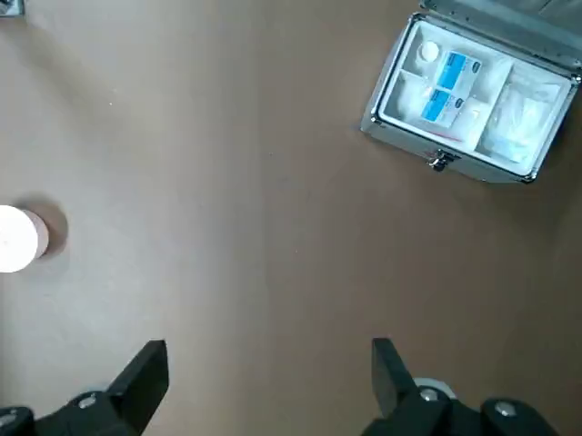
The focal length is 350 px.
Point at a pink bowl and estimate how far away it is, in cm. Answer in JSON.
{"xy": [14, 238], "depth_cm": 64.6}
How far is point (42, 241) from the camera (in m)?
0.65
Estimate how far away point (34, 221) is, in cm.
64.2
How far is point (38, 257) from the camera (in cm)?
65.9
